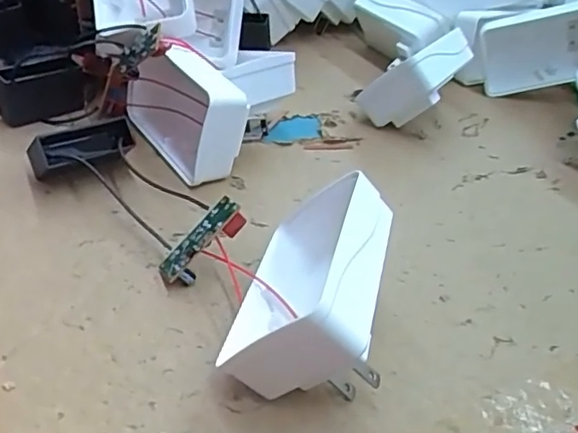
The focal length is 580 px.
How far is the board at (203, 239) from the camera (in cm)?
26.0
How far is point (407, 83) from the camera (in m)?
0.388
